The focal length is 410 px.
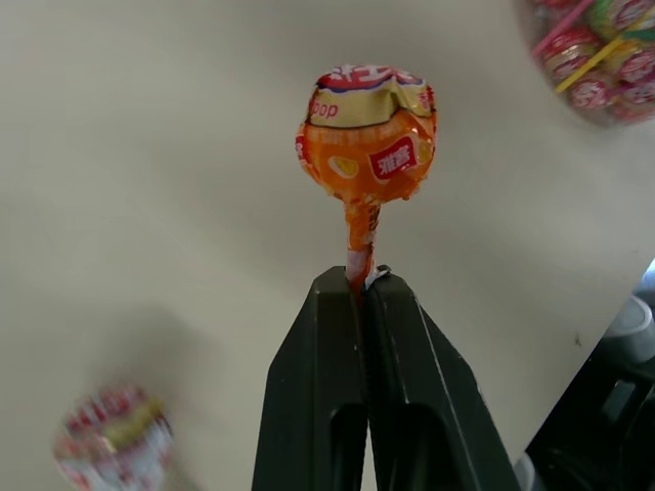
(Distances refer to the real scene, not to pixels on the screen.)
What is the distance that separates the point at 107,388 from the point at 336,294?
0.309 feet

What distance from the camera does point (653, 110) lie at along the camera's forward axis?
22.0cm

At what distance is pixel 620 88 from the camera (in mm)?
221

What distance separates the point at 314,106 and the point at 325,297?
0.037 m

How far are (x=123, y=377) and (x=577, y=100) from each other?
26.7 cm

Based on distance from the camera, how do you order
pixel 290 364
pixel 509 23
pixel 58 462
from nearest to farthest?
pixel 290 364, pixel 58 462, pixel 509 23

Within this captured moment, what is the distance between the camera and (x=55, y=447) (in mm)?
116

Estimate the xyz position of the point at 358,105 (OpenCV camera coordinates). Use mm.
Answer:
(6, -26, 75)

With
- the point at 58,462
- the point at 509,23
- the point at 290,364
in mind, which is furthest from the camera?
the point at 509,23

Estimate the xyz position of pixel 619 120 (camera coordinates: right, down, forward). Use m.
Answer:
(0.173, -0.075, 0.236)

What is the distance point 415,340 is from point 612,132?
24.7 centimetres

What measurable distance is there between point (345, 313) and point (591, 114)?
0.241 m

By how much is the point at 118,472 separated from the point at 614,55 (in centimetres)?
29.0

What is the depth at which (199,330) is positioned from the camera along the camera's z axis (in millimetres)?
140

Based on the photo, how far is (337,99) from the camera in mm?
76

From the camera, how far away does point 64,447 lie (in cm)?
11.3

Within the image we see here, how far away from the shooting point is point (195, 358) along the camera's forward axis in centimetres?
13.8

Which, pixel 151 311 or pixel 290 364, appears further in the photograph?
pixel 151 311

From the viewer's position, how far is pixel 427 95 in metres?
0.079

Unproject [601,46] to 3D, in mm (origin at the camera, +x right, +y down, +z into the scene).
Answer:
(148, -109, 215)

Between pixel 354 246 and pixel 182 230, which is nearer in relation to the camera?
pixel 354 246

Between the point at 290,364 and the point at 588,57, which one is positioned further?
the point at 588,57

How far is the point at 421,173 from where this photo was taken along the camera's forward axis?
0.255 feet
